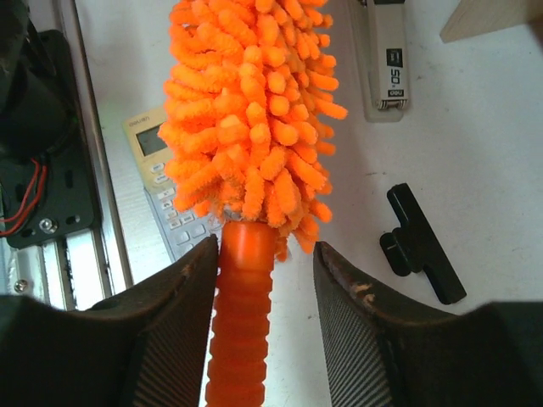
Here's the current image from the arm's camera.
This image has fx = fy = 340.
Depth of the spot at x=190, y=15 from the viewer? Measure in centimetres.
Its depth is about 13.9 cm.
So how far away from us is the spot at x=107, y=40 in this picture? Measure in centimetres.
32.1 cm.
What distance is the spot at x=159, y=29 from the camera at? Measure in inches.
Roughly 12.8 in.
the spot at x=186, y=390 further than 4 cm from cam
Yes.
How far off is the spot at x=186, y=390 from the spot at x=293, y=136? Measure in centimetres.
It comes to 9.3 cm.
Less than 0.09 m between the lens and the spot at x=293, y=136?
No.
